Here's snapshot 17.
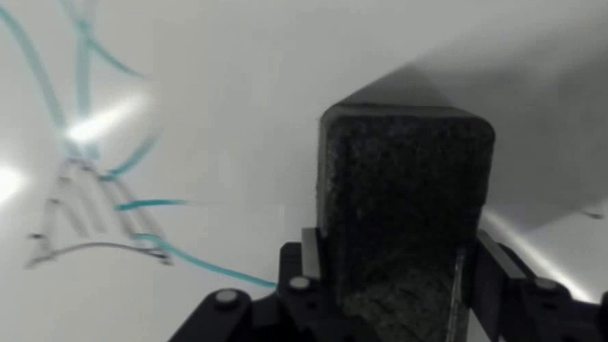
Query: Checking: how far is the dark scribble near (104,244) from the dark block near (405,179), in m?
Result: ~0.11 meters
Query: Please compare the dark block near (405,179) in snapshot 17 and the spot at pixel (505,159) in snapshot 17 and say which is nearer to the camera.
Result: The dark block near (405,179) in snapshot 17
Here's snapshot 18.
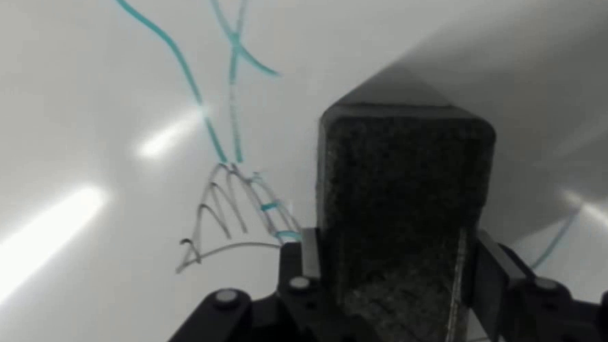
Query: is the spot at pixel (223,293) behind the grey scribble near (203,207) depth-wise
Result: No
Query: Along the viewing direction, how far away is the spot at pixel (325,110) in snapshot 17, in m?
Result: ~0.16 meters
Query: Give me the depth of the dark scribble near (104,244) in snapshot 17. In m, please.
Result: ~0.17 meters
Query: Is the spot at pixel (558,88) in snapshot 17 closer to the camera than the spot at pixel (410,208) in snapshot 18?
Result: No
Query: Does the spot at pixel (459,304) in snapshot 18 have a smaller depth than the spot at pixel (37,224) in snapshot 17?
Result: Yes
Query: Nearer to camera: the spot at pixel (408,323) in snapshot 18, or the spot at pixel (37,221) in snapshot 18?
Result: The spot at pixel (408,323) in snapshot 18
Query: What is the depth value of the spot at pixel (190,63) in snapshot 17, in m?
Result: ~0.16 meters
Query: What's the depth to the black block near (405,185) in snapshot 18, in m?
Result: ~0.14 meters
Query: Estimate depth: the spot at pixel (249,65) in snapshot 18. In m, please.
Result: ~0.16 meters
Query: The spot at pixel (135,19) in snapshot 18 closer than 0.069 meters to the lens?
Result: No
